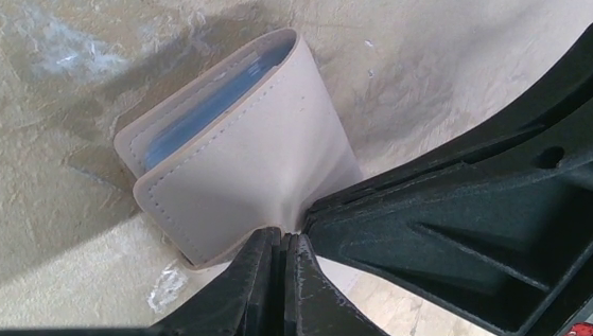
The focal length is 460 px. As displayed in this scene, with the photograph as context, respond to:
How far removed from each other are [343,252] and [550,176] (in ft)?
0.231

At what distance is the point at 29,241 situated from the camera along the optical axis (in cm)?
13.7

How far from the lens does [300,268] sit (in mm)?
105

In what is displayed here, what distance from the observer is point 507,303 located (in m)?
0.158

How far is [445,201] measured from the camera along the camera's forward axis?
0.146 meters

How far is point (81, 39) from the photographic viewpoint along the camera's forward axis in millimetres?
130

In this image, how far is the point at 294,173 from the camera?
0.158 m

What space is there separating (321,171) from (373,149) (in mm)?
64

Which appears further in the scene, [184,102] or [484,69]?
[484,69]

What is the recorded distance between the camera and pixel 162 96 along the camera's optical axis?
0.490ft

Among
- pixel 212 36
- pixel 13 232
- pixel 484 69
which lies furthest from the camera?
pixel 484 69

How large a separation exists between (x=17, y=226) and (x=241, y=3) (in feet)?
0.325

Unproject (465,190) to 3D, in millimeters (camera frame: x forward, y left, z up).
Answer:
(140, -53, -7)

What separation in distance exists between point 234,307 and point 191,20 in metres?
0.100

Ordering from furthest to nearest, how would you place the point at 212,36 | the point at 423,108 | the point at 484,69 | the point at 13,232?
the point at 484,69
the point at 423,108
the point at 212,36
the point at 13,232

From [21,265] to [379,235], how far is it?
0.368ft

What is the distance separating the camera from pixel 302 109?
0.154 m

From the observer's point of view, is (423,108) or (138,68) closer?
(138,68)

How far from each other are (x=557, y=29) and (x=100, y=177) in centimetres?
30.9

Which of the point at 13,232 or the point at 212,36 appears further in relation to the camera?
the point at 212,36

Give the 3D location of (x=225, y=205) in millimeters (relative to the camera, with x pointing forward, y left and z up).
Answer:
(144, 22, -12)

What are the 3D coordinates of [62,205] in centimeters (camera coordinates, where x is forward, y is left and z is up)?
(14.0, 7.1, -1.1)

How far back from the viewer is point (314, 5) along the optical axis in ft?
0.578
